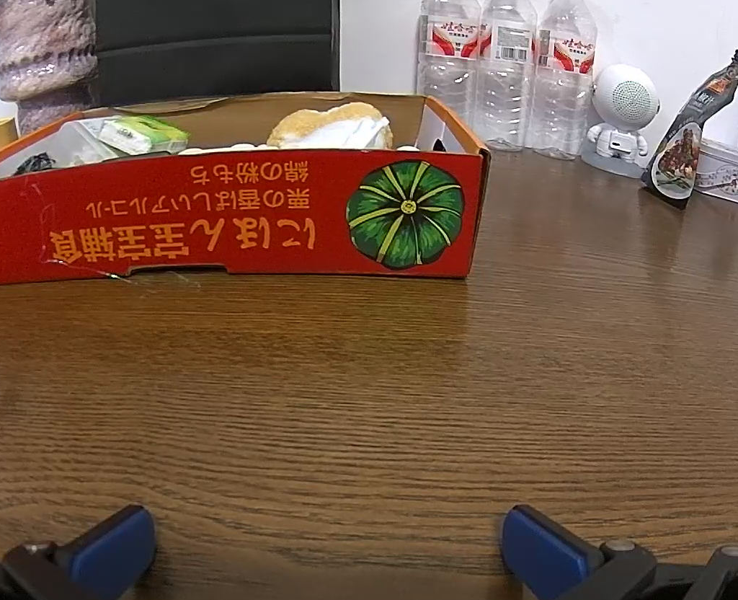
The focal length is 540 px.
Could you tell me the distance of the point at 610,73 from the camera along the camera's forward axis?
544mm

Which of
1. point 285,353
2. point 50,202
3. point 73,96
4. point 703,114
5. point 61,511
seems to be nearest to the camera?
point 61,511

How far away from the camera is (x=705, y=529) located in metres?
0.150

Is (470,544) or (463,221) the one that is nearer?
(470,544)

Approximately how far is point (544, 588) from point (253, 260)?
0.226 meters

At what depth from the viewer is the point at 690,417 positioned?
20.3 cm

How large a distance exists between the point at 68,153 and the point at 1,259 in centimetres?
13.1

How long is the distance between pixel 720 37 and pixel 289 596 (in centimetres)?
77.5

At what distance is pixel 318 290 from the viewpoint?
10.97 inches

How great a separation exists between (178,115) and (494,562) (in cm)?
45.3

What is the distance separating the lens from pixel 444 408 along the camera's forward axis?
20.1cm

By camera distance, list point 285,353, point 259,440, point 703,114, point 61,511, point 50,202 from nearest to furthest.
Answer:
point 61,511 → point 259,440 → point 285,353 → point 50,202 → point 703,114

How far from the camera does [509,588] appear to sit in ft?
0.438

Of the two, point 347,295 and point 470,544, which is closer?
point 470,544

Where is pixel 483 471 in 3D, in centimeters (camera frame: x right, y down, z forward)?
(4.0, 5.7, 17.3)

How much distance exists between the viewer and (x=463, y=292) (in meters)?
0.285

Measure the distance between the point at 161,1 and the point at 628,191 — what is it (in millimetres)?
517

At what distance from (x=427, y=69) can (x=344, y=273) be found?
1.227 feet

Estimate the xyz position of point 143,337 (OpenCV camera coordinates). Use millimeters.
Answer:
(-105, 15, 236)

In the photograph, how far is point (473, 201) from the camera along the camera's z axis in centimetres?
27.0

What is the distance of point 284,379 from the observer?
0.697ft

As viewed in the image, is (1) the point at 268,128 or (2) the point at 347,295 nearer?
(2) the point at 347,295

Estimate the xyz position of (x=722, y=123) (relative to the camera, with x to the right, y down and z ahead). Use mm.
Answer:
(491, -266, 603)
